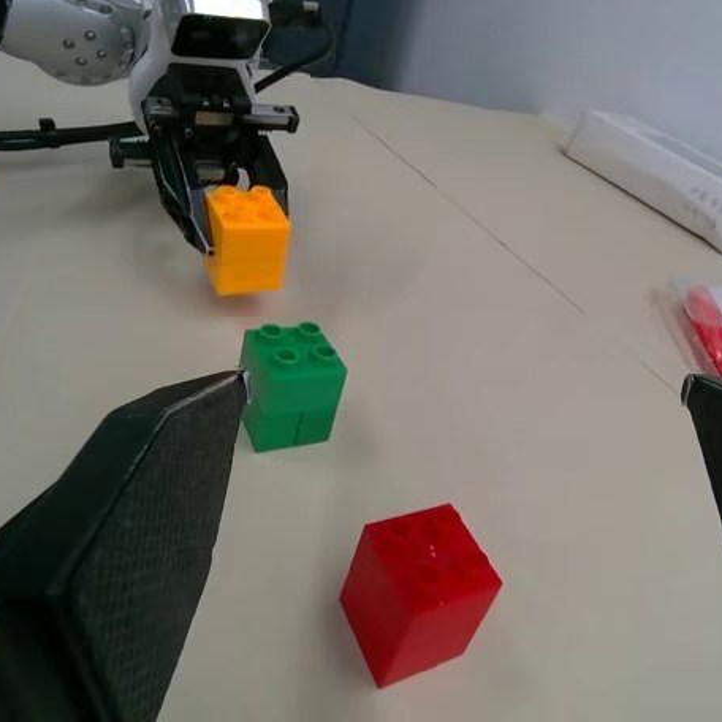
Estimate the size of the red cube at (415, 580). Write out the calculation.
Actual size ≈ 4.7 cm
Opposite edges: (388, 518), (450, 659)
Size in the image = sqrt((450 - 388)^2 + (659 - 518)^2) = 154 px
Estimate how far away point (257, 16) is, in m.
0.275
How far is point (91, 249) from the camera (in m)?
0.318
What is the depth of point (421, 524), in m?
0.183
